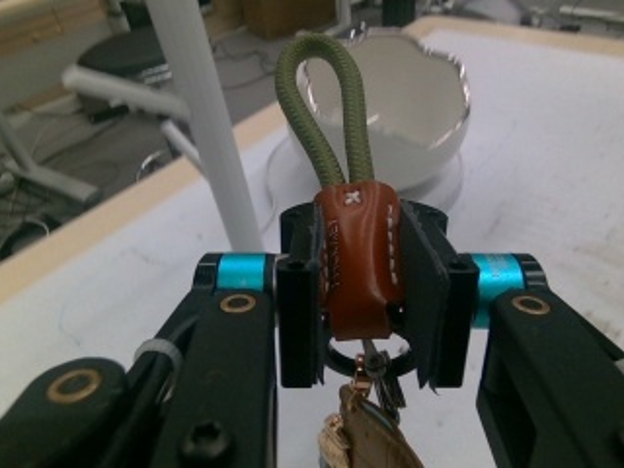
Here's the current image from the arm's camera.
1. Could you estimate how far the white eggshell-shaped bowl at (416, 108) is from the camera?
Approximately 33.9 centimeters
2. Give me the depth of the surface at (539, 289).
Approximately 7.9 centimeters
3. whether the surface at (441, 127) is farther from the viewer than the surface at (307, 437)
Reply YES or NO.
YES
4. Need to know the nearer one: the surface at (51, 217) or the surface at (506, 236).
The surface at (506, 236)
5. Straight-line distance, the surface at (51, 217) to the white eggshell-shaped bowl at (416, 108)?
Approximately 143.3 centimeters
